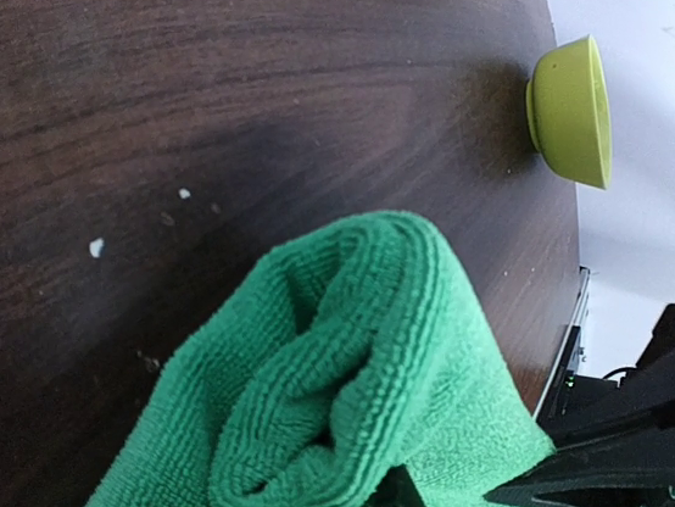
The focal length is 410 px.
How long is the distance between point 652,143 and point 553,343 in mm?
275

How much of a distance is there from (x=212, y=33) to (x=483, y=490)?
14.1 centimetres

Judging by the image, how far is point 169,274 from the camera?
0.079m

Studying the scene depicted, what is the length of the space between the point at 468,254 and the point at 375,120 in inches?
3.36

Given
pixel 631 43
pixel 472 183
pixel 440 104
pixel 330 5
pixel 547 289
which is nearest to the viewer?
pixel 330 5

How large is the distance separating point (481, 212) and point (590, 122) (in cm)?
10.0

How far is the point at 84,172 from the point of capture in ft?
0.211

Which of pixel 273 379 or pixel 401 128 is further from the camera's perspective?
pixel 401 128

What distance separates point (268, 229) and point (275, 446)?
51 millimetres

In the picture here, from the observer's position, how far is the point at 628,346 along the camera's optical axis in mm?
524

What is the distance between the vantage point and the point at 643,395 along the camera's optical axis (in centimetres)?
9.7

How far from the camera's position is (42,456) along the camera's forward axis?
0.057 meters

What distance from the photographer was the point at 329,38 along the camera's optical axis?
0.357 ft

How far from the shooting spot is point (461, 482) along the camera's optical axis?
96 millimetres

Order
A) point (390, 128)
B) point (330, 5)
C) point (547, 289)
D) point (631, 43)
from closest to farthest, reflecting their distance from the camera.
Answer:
point (330, 5) → point (390, 128) → point (547, 289) → point (631, 43)

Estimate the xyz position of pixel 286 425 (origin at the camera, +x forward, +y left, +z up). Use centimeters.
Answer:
(6.4, 0.9, -2.9)

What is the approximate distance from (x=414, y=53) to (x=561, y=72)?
0.456 ft

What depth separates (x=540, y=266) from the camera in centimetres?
28.9

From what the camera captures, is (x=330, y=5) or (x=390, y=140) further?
(x=390, y=140)

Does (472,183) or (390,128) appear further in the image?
(472,183)

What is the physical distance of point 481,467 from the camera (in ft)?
0.308

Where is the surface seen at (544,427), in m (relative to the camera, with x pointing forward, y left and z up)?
(0.110, -0.065, -0.054)

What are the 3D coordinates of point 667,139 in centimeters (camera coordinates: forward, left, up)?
(36.2, -38.6, 13.9)
